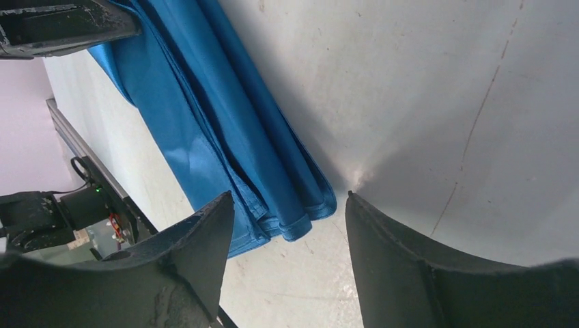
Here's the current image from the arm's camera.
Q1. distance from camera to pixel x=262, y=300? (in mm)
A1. The distance between the lens and pixel x=262, y=300 is 263 mm.

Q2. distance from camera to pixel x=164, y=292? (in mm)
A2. The distance between the lens and pixel x=164, y=292 is 68 mm.

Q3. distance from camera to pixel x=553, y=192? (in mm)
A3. The distance between the lens and pixel x=553, y=192 is 95 mm.

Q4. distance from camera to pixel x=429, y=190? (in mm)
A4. The distance between the lens and pixel x=429, y=190 is 123 mm.

